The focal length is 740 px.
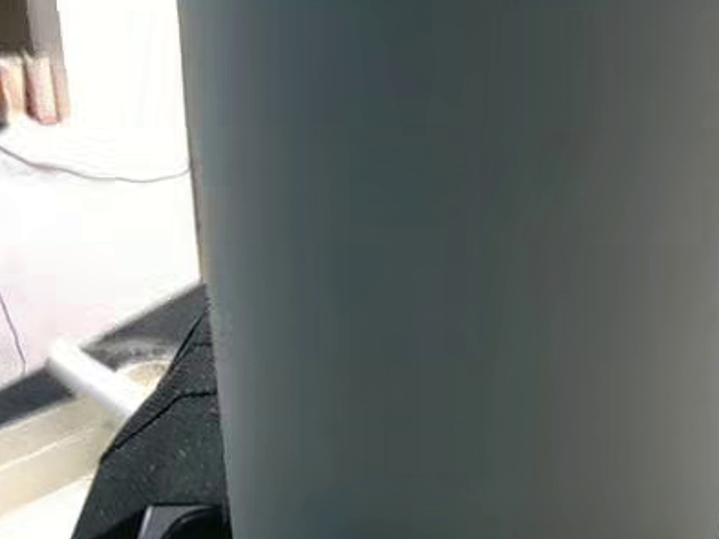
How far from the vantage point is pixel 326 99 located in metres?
0.046

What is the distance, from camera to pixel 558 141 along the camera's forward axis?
4.5 cm

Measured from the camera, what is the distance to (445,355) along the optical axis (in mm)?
52

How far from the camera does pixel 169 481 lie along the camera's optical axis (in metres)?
0.067

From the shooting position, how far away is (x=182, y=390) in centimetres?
7.7

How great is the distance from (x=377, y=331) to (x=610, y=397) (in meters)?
0.017

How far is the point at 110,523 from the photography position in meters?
0.064

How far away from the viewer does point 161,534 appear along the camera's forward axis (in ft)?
0.207

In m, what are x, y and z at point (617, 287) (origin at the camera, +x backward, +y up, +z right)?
(-0.050, -0.001, 0.017)

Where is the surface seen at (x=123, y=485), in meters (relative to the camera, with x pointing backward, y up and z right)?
(-0.068, -0.019, -0.021)

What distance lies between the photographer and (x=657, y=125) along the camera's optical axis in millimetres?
45

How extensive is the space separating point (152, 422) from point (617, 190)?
1.94 inches

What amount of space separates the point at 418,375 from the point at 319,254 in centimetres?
1.1
